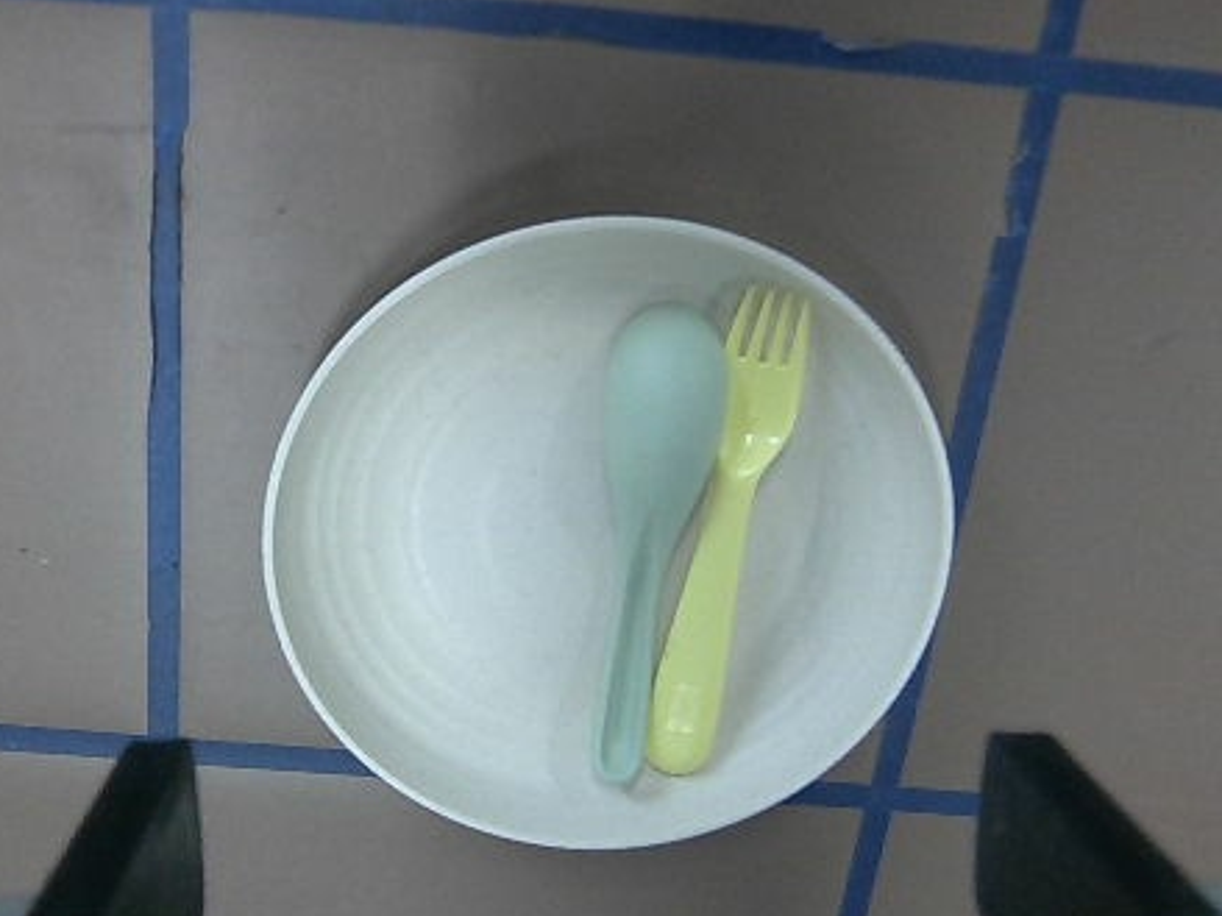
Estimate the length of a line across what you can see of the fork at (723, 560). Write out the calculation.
Actual size ≈ 15.6 cm
Endpoints: (679, 773), (781, 290)
Size in the image = √((781 - 679)² + (773 - 290)²) = 494 px
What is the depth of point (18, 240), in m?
0.366
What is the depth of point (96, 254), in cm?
36.8
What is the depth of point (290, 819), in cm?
43.8
